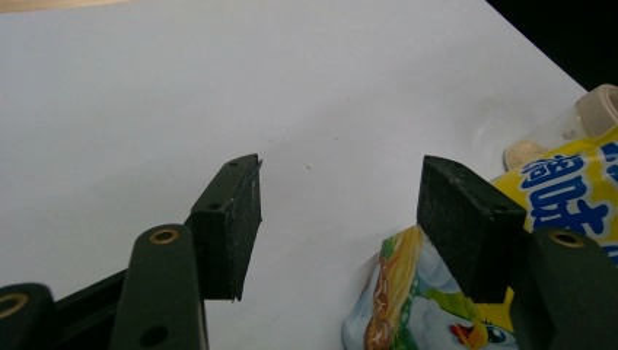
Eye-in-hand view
- point <556, 267> depth estimate: 5.8 cm.
- point <407, 309> depth estimate: 13.9 cm.
- range point <556, 267> to point <99, 321>: 8.8 cm.
